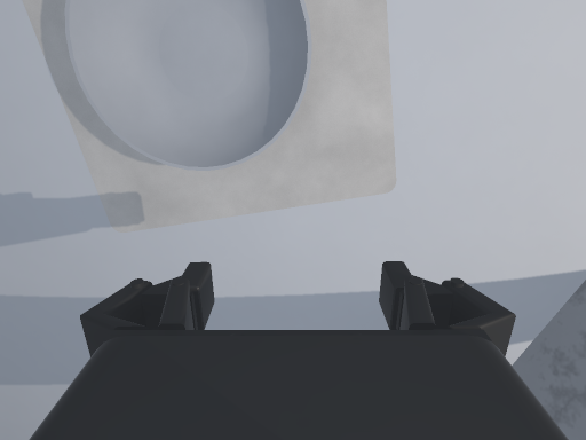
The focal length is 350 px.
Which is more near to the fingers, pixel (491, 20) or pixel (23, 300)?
pixel (491, 20)
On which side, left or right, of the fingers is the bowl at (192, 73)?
left
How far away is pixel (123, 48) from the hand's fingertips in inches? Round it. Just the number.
10
